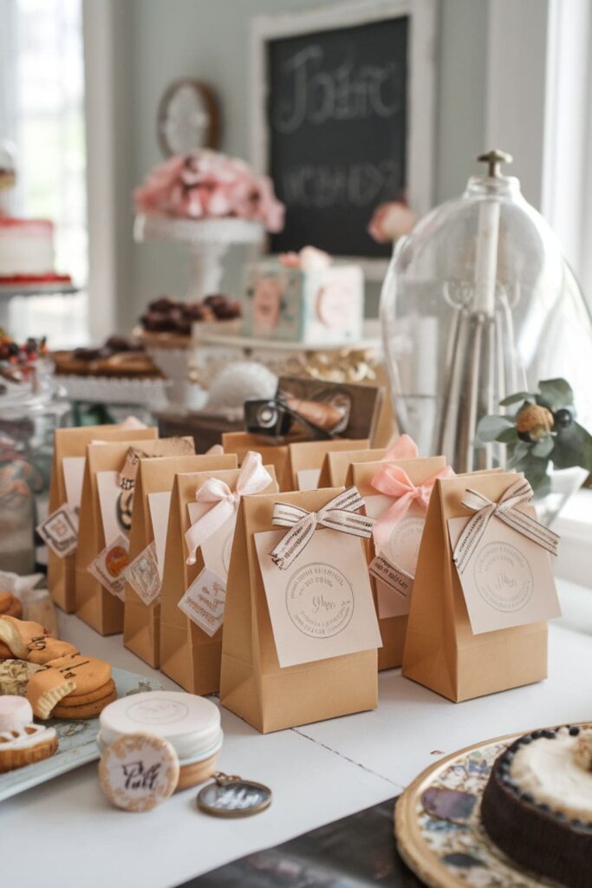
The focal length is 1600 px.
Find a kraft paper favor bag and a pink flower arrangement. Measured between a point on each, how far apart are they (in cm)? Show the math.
Kraft paper favor bag: pixel (256, 630), depth ≈ 102.7 cm
Pink flower arrangement: pixel (209, 190), depth ≈ 238.9 cm
Gap across the image ≈ 51.0 cm
Depth gap = 238.9 − 102.7 = 136.2 cm
Straight-line distance = √(gap across the image² + depth gap²) = √(51.0² + 136.2²) = 145.4 cm
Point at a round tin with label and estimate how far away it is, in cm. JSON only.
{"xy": [171, 727], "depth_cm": 96.2}
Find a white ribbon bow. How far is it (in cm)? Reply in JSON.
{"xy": [224, 500], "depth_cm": 108.5}
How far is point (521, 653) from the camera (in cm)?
111.5
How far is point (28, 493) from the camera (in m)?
1.365
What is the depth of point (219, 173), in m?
2.380
